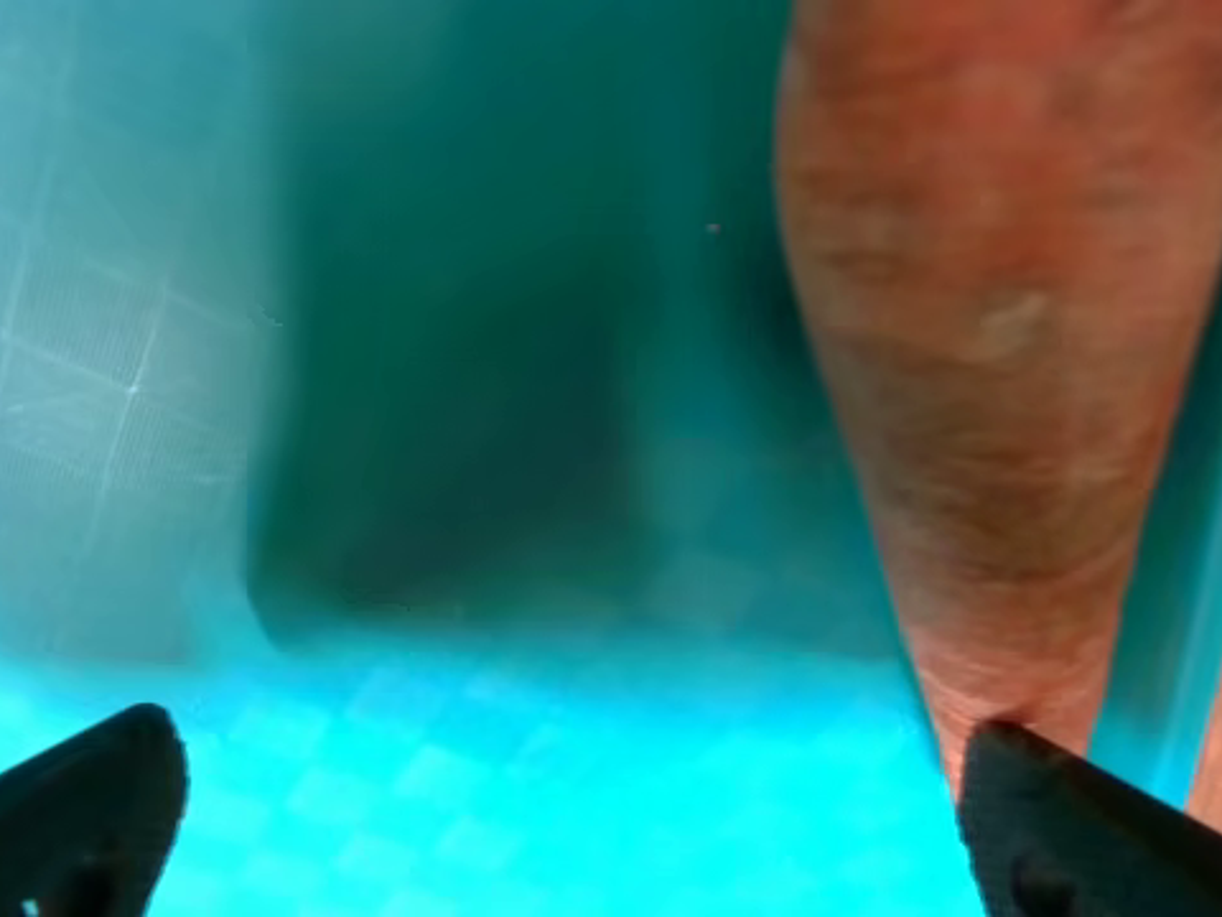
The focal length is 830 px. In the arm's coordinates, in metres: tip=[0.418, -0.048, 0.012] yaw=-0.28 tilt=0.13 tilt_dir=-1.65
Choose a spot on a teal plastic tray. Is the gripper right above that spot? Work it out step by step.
Teal plastic tray: pixel (337, 240)
Spot straight below the gripper: (564, 647)
Offset right in the picture ≈ -0.022 m
Offset up in the picture ≈ 0.054 m
Picture right, in the arm's axes = (cos(yaw), sin(yaw)) = (cos(-0.28), sin(-0.28)) = (0.961, -0.276)
Picture up, in the arm's axes = (-sin(yaw), cos(yaw)) = (0.276, 0.961)
Move = offset right × picture right + offset up × picture up = -0.022 × (0.961, -0.276) + 0.054 × (0.276, 0.961) = (-0.006, 0.058) m
Goal = tip + move = (0.418, -0.048) + (-0.006, 0.058) = (0.412, 0.010) m
Length of the move = √((-0.006)² + 0.058²) = 0.058 m
Lined up (within 0.02 m)? 0.058 ≥ 0.02, so no
